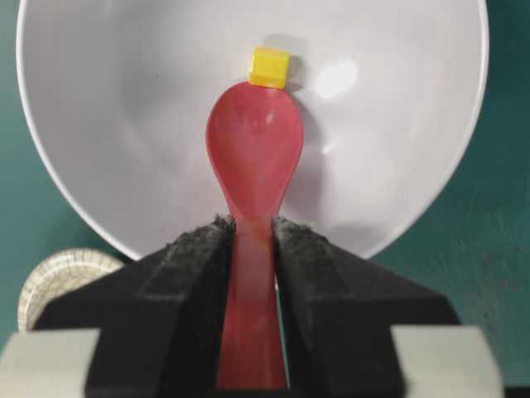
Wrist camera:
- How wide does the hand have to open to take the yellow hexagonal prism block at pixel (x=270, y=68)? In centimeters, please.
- 1.4cm
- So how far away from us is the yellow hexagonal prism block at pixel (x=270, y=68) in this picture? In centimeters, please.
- 20.9cm
